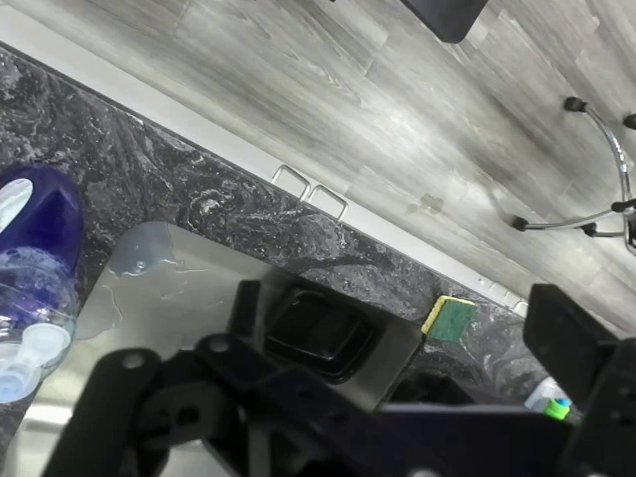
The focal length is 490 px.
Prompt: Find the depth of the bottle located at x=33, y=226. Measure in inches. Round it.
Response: The bottle located at x=33, y=226 sits about 13 in away.

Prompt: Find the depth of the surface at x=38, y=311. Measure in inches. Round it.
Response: The surface at x=38, y=311 sits about 11 in away.

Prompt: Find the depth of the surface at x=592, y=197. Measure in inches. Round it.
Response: The surface at x=592, y=197 sits about 95 in away.

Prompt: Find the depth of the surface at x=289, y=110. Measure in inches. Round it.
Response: The surface at x=289, y=110 sits about 60 in away.

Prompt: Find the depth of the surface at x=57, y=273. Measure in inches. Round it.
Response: The surface at x=57, y=273 sits about 13 in away.

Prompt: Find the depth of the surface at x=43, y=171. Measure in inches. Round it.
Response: The surface at x=43, y=171 sits about 17 in away.

